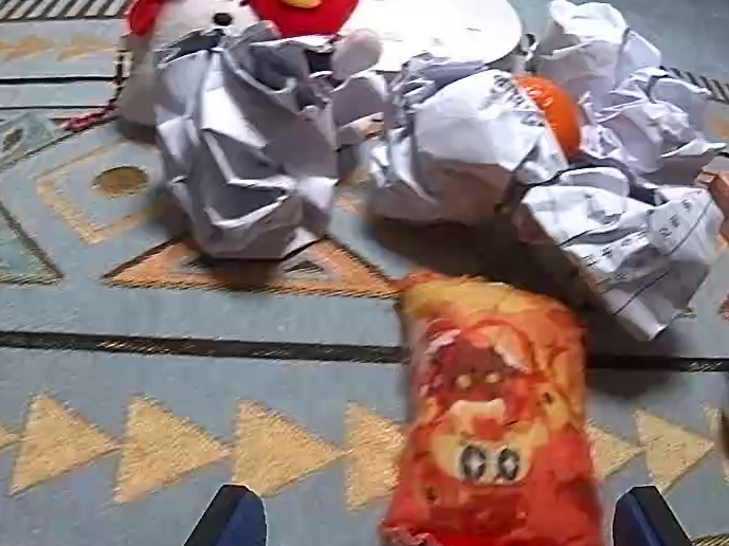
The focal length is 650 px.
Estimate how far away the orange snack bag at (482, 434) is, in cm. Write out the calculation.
Physical size ~ 4.2 cm
Opposite edges: (406, 430), (590, 442)
Apparent size = sqrt((590 - 406)**2 + (442 - 430)**2) = 184 px
Depth = focal length * physical size / apparent size = 650 * 4.2 / 184 = 14.8 cm
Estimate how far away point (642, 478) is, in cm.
16.6
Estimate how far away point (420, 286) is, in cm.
17.4
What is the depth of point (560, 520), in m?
0.131
